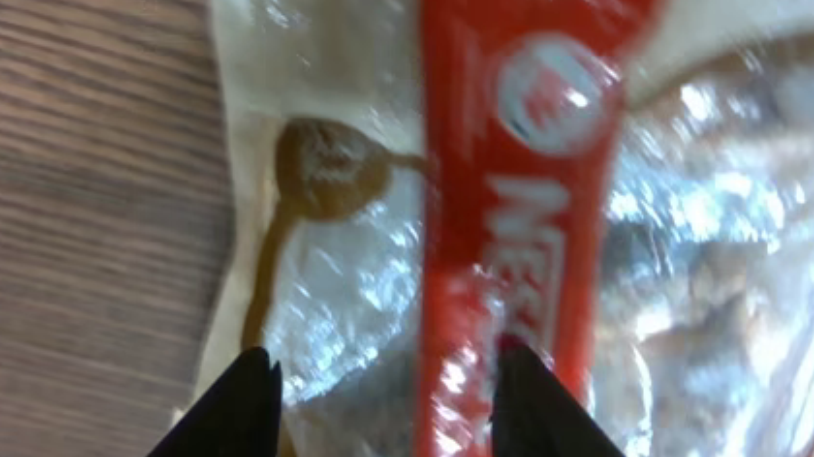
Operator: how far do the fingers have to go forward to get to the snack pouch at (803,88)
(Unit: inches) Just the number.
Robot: 0.7
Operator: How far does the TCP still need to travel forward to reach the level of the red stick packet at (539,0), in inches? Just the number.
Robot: 0.7
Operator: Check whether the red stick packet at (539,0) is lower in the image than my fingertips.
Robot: no
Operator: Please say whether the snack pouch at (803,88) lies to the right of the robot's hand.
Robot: yes
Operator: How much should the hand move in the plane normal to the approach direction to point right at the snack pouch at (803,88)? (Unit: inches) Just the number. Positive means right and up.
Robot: (2.6, 1.6)
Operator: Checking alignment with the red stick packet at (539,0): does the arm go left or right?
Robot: right
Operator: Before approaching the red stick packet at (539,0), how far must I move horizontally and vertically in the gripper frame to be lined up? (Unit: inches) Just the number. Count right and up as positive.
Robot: (0.9, 2.1)
